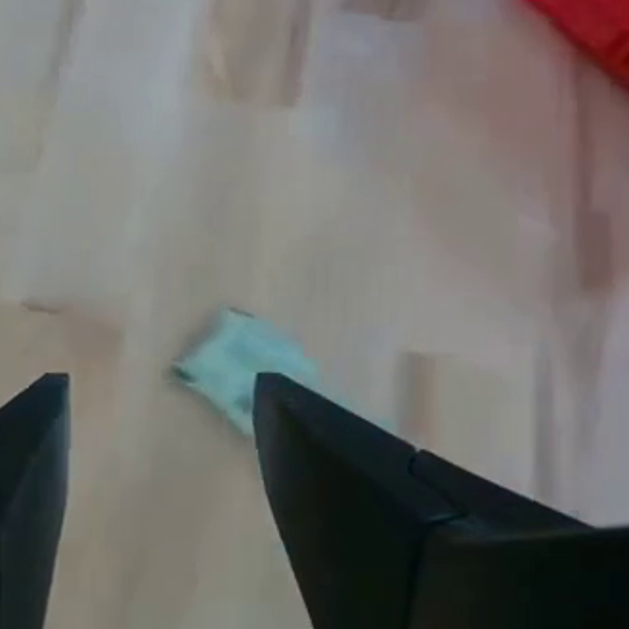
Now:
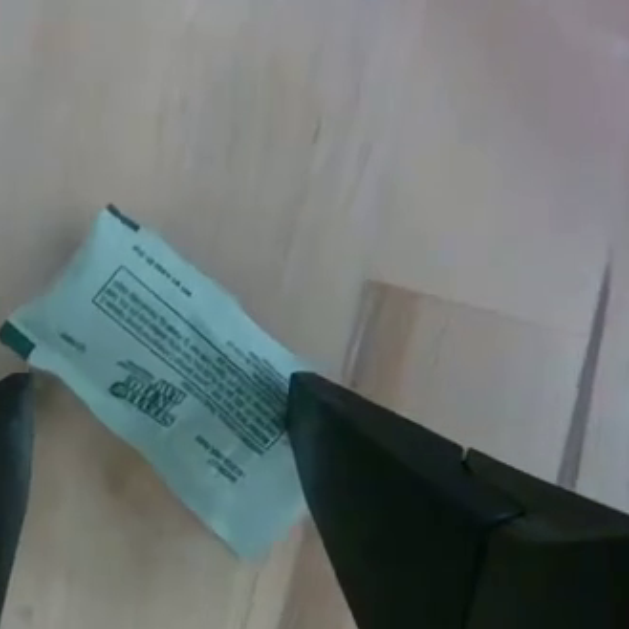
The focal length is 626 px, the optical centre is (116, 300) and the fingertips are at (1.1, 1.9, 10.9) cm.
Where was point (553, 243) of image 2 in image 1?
[511, 326]
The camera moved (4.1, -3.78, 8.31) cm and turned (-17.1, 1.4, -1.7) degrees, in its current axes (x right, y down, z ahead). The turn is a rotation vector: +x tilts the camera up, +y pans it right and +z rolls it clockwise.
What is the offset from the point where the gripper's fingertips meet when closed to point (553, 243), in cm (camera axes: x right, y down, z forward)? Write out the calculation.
In image 1: (511, 326)
Lens distortion: small
Without the rotation = (511, 326) rotated by (17.1, -1.4, 1.7) degrees = (503, 149)
Shift in y = 149 − 243 = -94 px
Pixels from centre = 149 − 300 = -151 px
Depth = (focal length × move down − pixels from centre × move ahead) ÷ shift = (626 × (-3.78) − (-151) × 8.31) ÷ (-94) = (-2366.28 − (-1254.81)) ÷ (-94) = -1111.47 ÷ (-94) = 11.8 cm
Right of the camera = (x − centre x) × depth ÷ focal length = (553 − 116) × 11.8 ÷ 626 = 8.2 cm
Down from the camera = (y − centre y) × depth ÷ focal length = (243 − 300) × 11.8 ÷ 626 = -1.1 cm
From the fingertips = (right, down, depth) − fingertips = (8.2, -1.1, 11.8) − (1.1, 1.9, 10.9) = (7.1, -3.0, 0.9) cm
Is that point where the fingertips would close? no
